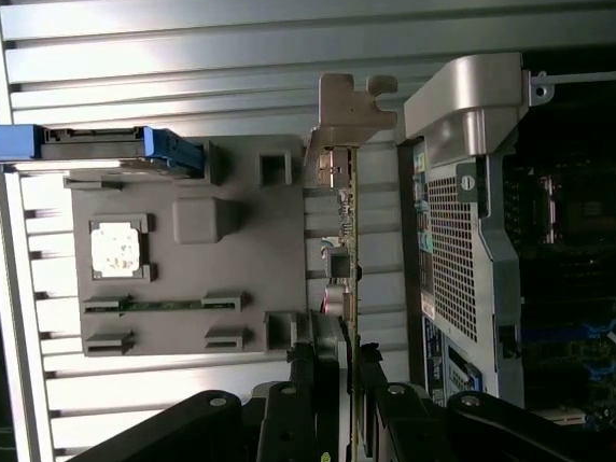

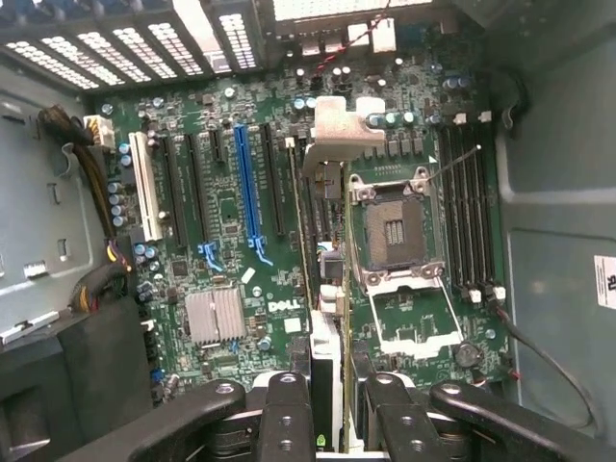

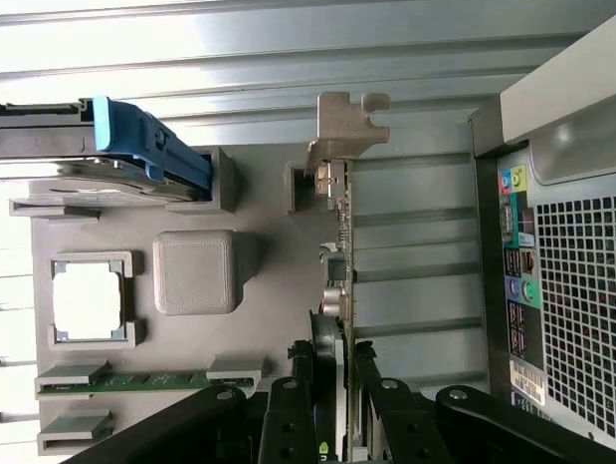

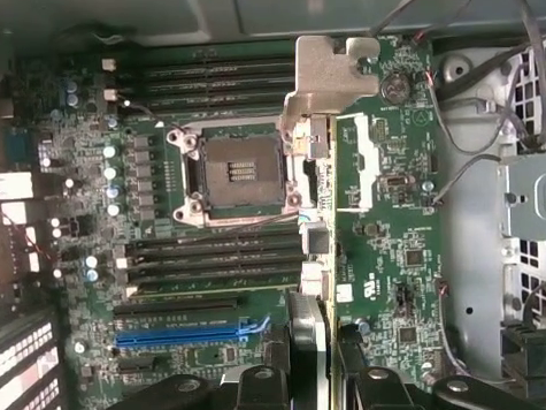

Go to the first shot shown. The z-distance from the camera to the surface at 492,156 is 25.6 cm.
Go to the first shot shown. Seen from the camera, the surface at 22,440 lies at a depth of 42.5 cm.
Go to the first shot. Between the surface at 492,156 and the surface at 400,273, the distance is 18.1 cm.
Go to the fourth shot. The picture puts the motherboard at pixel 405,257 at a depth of 33.2 cm.
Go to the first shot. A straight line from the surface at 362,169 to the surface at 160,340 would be 25.6 cm long.
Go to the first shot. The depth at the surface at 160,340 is 41.1 cm.
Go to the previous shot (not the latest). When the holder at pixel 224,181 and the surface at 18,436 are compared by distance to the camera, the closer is the holder at pixel 224,181.
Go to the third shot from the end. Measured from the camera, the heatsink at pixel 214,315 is 31.2 cm away.
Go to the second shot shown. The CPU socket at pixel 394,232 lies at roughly 31.7 cm from the camera.
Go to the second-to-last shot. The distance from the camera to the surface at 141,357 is 27.3 cm.
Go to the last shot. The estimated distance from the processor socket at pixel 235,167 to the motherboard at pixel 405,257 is 14.1 cm.
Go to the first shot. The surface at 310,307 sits 41.6 cm from the camera.
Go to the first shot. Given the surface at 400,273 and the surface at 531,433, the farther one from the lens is the surface at 400,273.
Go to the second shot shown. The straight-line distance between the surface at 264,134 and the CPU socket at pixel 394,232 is 13.2 cm.
